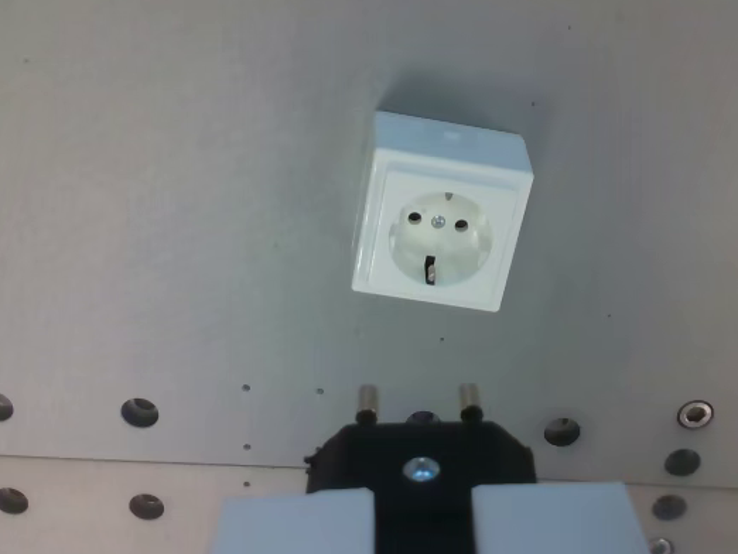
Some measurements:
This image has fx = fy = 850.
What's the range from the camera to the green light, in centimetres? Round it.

I can't answer that: there isn't a green light in the photo.

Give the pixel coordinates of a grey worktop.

[159, 214]

